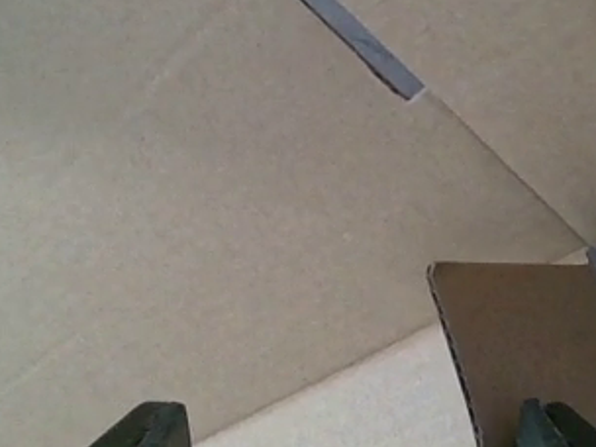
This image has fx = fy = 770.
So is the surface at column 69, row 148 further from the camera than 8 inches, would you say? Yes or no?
No
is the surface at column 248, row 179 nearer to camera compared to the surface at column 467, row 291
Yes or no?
No
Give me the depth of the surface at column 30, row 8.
5.1 inches
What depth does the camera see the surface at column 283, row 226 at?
6.0 inches
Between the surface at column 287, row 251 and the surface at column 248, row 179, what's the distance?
0.8 inches
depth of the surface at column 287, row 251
6.2 inches
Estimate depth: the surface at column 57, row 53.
5.3 inches
